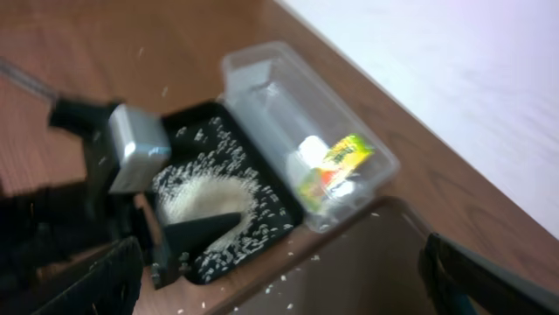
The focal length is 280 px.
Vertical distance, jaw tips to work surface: 310 mm
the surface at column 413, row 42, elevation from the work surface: 130 mm
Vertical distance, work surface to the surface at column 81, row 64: 0 mm
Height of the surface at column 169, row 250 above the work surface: 197 mm
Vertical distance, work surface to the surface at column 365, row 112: 0 mm
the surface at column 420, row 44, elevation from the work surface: 134 mm
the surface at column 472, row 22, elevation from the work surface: 214 mm
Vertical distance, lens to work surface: 406 mm
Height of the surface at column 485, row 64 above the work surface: 172 mm
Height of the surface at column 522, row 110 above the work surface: 146 mm
